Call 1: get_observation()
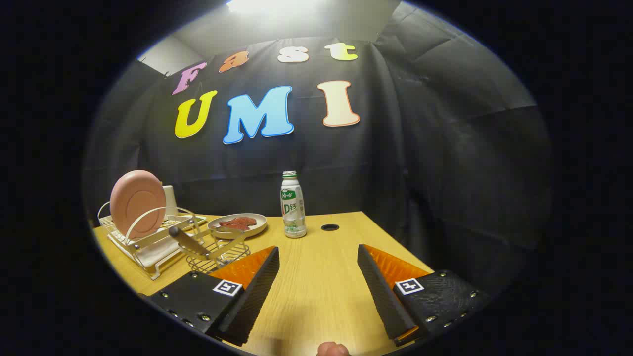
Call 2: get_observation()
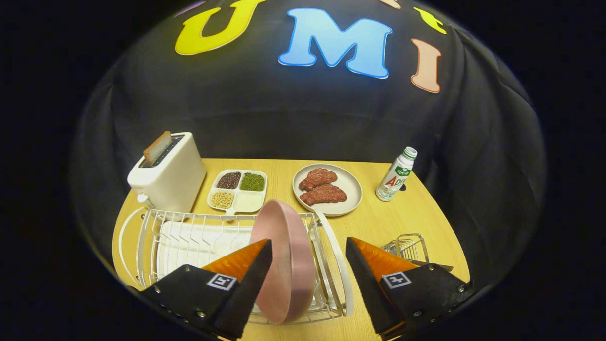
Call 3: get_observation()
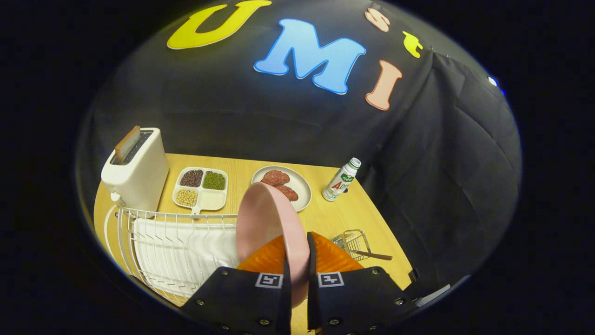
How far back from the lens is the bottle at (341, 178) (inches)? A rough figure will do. 19
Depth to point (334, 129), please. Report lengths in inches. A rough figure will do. 25
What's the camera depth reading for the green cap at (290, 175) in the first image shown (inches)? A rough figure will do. 16
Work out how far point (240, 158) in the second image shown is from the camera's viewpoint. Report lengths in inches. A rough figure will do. 23
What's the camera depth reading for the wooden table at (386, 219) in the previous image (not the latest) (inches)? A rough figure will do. 16
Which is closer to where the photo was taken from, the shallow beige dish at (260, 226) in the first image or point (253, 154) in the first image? shallow beige dish at (260, 226) in the first image
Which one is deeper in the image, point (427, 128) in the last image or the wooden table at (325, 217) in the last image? point (427, 128) in the last image
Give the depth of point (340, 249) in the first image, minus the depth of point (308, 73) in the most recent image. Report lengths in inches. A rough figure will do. -3
